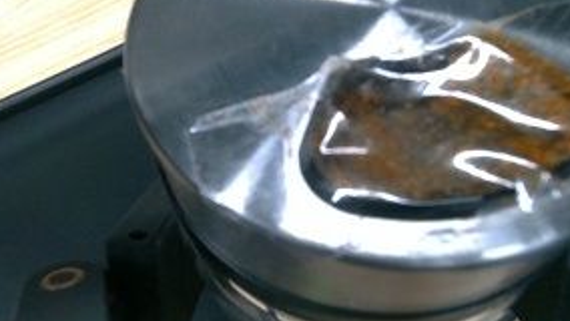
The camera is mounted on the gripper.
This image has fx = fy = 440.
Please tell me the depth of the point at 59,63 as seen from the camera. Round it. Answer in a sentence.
The depth of the point at 59,63 is 27 centimetres.
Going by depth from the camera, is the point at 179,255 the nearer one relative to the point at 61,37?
yes
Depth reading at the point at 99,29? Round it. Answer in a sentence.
The distance from the camera to the point at 99,29 is 28 centimetres.
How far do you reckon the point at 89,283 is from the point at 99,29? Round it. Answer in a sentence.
As the crow flies, the point at 89,283 to the point at 99,29 is 26 centimetres.
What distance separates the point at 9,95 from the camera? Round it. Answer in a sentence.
Looking through the camera, the point at 9,95 is about 26 centimetres away.
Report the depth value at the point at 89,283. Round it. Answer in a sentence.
From the viewpoint of this photo, the point at 89,283 is 7 centimetres away.
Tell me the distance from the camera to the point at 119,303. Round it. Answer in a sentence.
Measured from the camera, the point at 119,303 is 7 centimetres away.
